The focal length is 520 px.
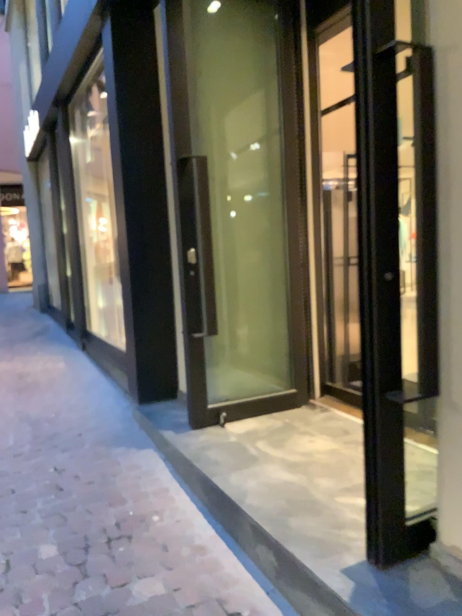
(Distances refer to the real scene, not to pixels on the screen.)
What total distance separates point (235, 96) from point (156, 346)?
5.62 ft

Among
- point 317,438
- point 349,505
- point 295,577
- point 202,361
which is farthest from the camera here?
point 202,361

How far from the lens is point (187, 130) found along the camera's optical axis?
2979mm

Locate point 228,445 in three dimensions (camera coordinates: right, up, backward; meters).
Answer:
(-0.01, -0.75, -2.70)

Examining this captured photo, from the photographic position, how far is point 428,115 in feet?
4.84

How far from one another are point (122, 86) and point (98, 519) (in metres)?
2.61

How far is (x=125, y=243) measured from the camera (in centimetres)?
346

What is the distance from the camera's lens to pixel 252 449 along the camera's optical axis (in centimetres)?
261

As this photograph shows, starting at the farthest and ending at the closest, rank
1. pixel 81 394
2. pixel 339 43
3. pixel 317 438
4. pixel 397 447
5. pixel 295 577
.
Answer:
pixel 81 394 → pixel 339 43 → pixel 317 438 → pixel 295 577 → pixel 397 447

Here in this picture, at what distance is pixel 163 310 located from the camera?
3.57 metres

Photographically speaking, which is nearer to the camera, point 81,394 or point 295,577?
point 295,577

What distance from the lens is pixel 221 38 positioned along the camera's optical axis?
3070 mm

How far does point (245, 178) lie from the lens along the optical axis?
3215 millimetres

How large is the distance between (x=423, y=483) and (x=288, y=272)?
186 cm

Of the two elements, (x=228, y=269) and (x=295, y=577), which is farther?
(x=228, y=269)

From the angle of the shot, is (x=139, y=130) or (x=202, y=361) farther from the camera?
(x=139, y=130)

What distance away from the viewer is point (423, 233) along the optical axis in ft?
4.92

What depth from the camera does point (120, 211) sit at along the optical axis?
343 centimetres

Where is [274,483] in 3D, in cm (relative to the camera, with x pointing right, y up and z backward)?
(19, -78, -222)

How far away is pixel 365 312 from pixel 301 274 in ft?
5.71

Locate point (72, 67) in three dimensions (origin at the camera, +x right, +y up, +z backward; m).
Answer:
(-1.31, 1.94, -4.28)

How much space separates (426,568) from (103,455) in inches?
75.2

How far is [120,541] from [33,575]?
34 centimetres
